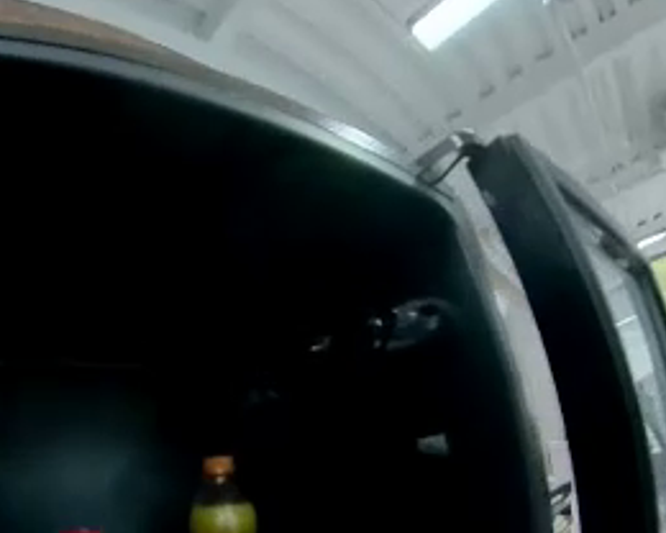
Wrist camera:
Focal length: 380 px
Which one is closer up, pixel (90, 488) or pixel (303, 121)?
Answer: Pixel (303, 121).
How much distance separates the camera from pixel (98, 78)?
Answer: 6.0 inches.
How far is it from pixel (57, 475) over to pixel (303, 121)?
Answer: 14.2 inches.
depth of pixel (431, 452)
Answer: 10.3 inches.
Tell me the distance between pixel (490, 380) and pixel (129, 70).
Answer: 10.3 inches.
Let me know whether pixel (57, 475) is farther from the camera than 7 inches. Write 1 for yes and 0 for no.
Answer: 1
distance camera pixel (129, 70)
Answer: 6.4 inches.
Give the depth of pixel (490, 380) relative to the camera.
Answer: 10.1 inches.
